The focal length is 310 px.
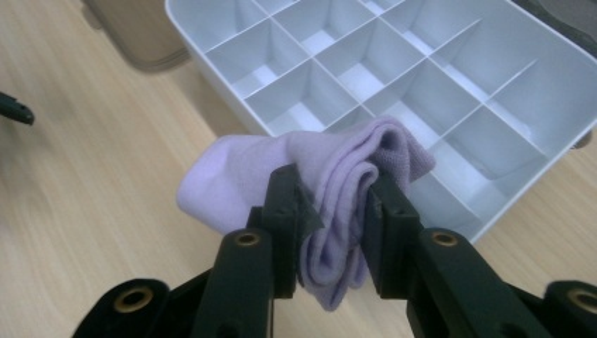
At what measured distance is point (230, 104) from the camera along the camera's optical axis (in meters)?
0.291

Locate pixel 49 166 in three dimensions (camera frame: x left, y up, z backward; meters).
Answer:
(0.239, 0.003, -0.293)

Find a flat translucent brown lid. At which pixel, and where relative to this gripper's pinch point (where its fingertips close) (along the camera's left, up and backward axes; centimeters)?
(130,33), offset (20.1, 16.6, -23.6)

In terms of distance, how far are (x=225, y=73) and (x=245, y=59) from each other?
0.98 inches

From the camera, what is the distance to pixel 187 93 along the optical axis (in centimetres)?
32.0

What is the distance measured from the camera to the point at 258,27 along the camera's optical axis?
283 millimetres

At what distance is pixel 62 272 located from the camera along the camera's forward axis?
0.849 ft

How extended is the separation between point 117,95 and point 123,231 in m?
0.147

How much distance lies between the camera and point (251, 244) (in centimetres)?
6.7

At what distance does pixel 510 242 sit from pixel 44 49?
0.515 metres

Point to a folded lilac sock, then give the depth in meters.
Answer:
(331, 169), 0.088 meters

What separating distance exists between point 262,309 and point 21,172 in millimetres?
354

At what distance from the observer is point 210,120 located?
0.308 m

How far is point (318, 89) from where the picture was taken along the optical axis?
0.290 m

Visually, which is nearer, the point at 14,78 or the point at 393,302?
the point at 393,302

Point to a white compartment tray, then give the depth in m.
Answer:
[534, 99], 0.285 m

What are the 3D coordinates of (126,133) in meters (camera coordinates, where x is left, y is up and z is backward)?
(0.172, 0.037, -0.305)

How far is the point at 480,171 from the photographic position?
28.4cm

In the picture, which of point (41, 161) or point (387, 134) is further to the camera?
point (41, 161)

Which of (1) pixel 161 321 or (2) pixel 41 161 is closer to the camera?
(1) pixel 161 321
